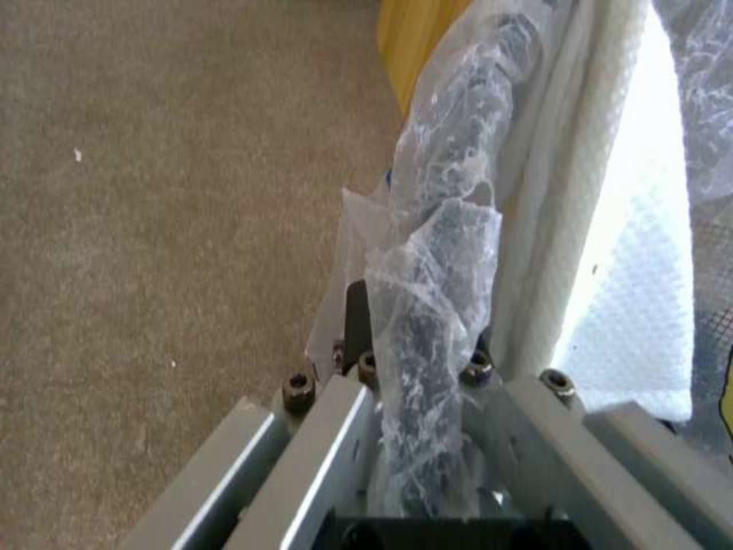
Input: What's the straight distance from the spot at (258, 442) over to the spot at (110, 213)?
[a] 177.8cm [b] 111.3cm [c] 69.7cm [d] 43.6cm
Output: [d] 43.6cm
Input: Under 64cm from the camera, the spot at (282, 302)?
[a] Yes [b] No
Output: [a] Yes
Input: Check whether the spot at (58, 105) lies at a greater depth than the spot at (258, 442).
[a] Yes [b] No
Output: [a] Yes
